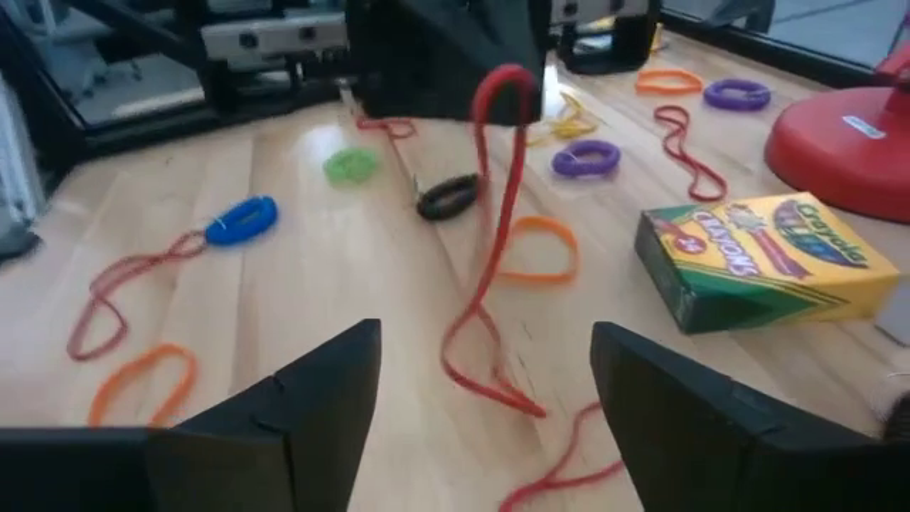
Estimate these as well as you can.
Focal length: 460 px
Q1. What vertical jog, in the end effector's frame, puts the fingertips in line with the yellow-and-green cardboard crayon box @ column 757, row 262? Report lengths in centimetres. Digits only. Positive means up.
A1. -2.6

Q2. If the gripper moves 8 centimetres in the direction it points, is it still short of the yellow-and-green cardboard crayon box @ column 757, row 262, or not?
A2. yes

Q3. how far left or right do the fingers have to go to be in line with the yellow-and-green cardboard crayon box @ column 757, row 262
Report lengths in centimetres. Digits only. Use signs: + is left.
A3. -14.1

